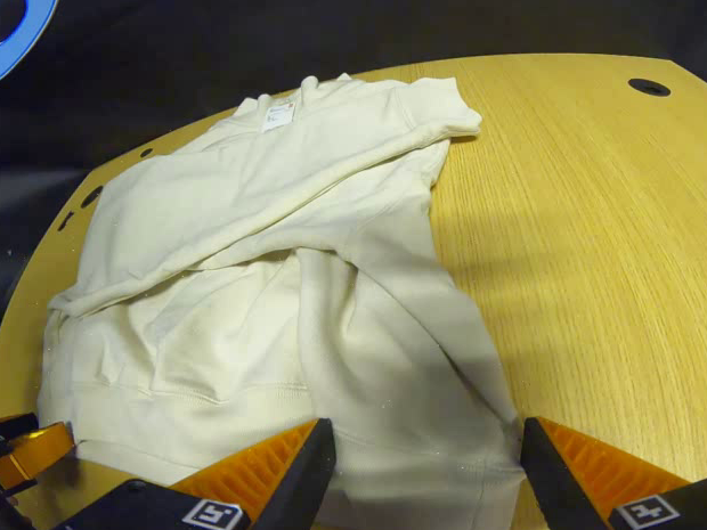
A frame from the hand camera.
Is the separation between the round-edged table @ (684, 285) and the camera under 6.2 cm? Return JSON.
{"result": false}

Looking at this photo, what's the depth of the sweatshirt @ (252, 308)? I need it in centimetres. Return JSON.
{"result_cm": 23.4}

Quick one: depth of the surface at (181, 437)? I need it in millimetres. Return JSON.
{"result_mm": 177}

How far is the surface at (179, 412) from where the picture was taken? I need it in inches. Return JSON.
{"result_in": 7.4}

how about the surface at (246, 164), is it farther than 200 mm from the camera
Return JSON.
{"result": true}

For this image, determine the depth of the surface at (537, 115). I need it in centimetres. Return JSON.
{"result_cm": 29.7}

